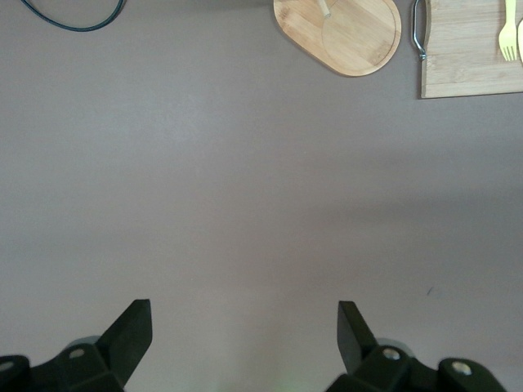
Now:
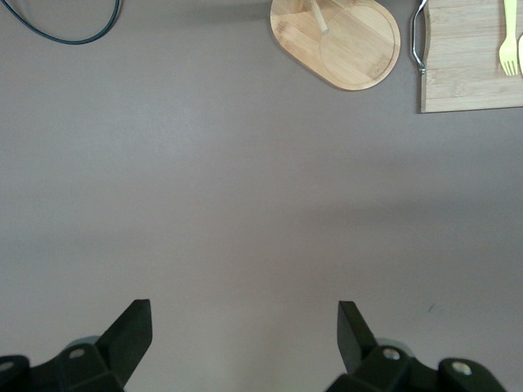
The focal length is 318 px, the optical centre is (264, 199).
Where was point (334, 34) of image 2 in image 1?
[336, 21]
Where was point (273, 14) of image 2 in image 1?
[276, 1]
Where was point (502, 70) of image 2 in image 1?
[501, 56]
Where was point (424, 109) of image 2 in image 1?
[424, 95]
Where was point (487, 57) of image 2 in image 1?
[487, 43]
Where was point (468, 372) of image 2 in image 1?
on the gripper
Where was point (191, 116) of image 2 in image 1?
[196, 102]
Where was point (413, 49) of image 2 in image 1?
[414, 35]
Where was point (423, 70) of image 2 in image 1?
[424, 56]
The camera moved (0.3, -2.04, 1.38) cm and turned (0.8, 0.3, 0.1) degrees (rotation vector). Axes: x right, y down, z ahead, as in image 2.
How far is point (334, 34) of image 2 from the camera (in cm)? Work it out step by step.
Match in image 1: (336, 21)
Lens distortion: small
With the camera's turn undone = (336, 21) rotated by (-0.8, -0.3, -0.1) degrees = (333, 27)
Parallax in y = 27 - 34 = -7 px, too small to triangulate
Depth by eye ≈ 50.1 cm
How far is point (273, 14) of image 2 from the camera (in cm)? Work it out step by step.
Match in image 1: (276, 1)
Lens distortion: small
With the camera's turn undone = (276, 1) rotated by (-0.8, -0.3, -0.1) degrees = (274, 7)
Parallax in y = 7 - 14 = -7 px, too small to triangulate
Depth by eye ≈ 49.7 cm
